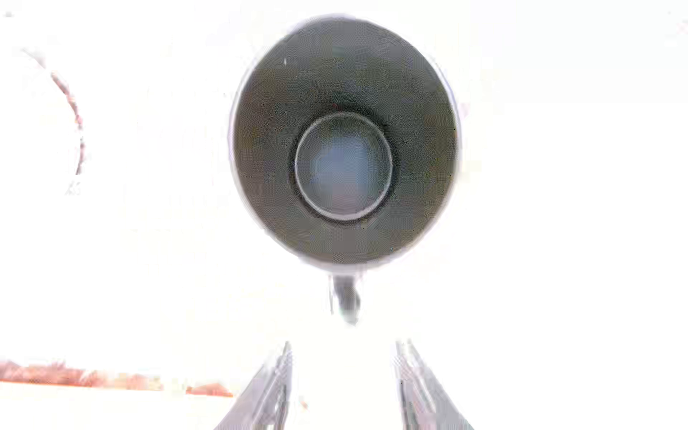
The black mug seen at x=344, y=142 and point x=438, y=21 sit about 104 millimetres from each other.
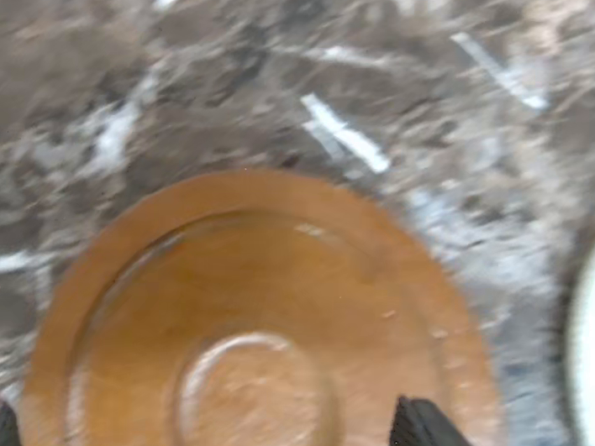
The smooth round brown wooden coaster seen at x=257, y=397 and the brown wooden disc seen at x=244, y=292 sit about 22 millimetres from each other.
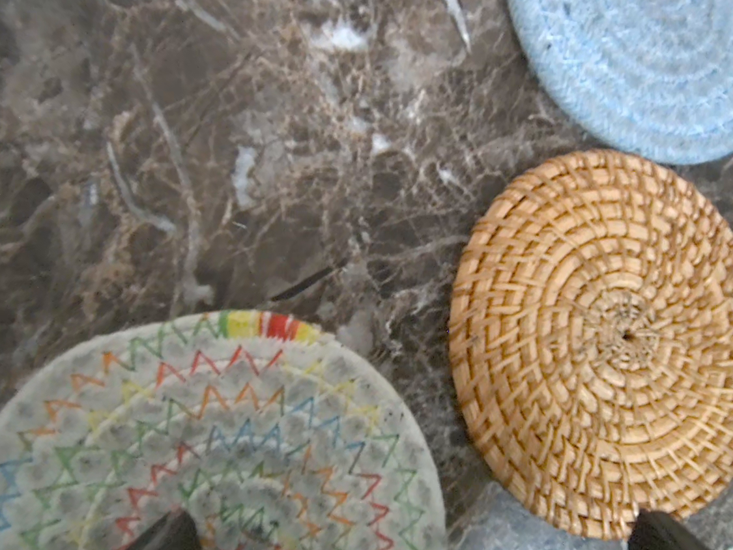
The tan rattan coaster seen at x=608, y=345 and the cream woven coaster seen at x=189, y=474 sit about 114 millimetres from each other.
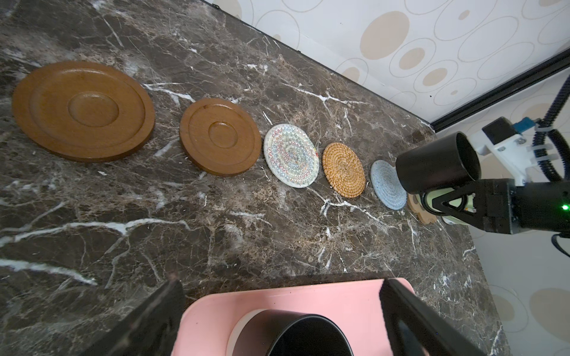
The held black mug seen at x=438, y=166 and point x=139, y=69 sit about 459 millimetres from each other.
